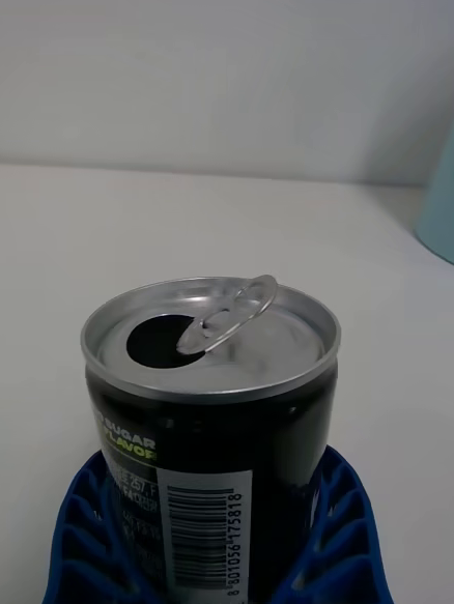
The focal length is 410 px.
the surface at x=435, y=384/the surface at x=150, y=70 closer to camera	The surface at x=435, y=384.
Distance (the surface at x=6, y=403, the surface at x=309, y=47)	41.3 cm.
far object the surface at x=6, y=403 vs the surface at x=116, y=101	The surface at x=116, y=101.
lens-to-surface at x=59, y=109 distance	41.1 cm.
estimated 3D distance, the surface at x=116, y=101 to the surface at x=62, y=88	5.2 cm.
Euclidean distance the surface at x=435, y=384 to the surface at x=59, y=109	41.6 cm.
